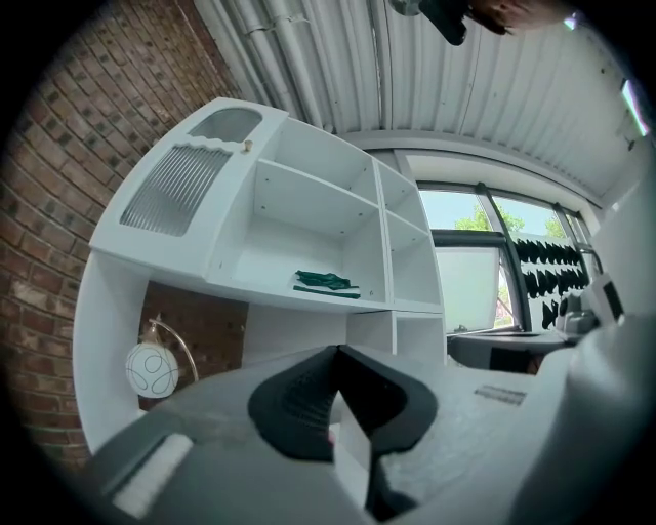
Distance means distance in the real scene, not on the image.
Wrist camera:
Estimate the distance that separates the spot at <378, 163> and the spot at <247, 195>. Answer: 21.8 inches.
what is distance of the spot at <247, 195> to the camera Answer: 13.6 inches.
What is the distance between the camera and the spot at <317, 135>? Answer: 19.7 inches.
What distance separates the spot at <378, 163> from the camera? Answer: 23.2 inches.
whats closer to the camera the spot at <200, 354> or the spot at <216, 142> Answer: The spot at <216, 142>.
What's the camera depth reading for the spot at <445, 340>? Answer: 17.2 inches.
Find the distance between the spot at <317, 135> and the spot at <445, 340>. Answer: 35.3 inches.
